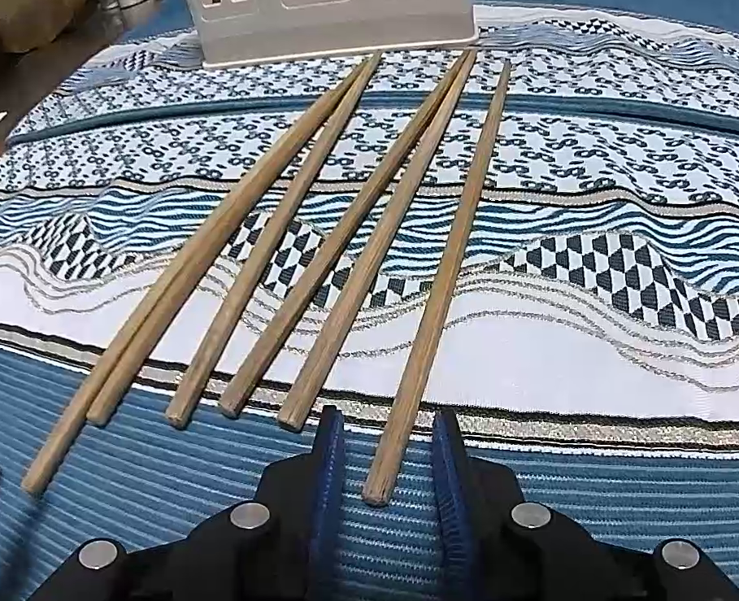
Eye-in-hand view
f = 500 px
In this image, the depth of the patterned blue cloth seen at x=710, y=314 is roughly 6 in.
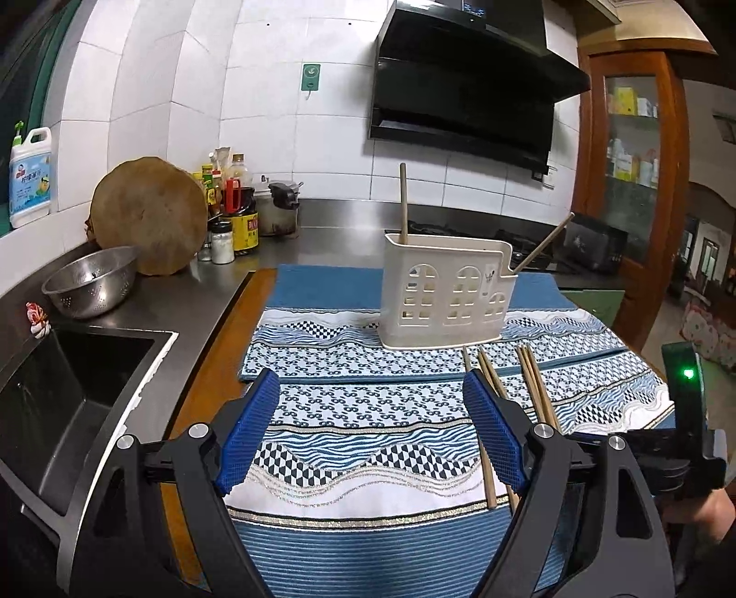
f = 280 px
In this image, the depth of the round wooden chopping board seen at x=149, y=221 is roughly 20 in.
